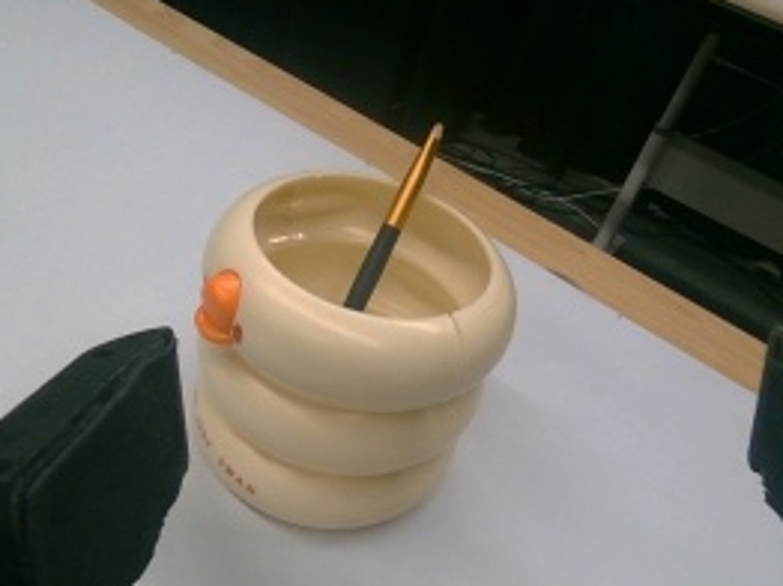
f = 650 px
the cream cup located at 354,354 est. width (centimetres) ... 8.5
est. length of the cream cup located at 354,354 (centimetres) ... 12.7
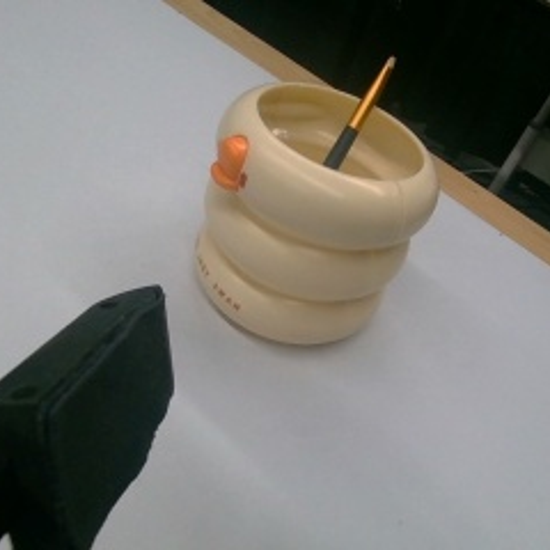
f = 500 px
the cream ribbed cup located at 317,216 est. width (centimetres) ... 9.1
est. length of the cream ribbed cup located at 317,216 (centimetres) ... 12.9
